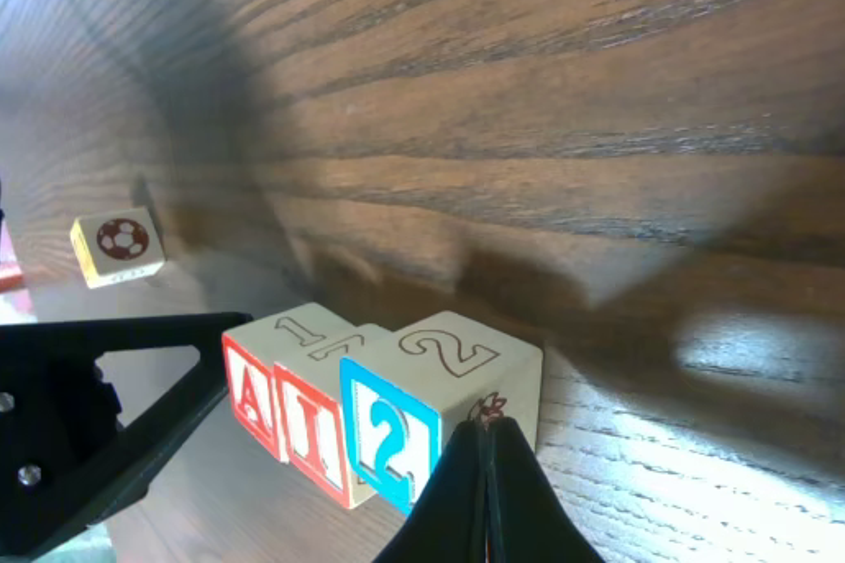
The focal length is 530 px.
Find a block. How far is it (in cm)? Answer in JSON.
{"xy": [445, 373], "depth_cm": 10.1}
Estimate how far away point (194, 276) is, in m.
0.244
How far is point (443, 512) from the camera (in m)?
0.065
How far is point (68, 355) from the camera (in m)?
0.152
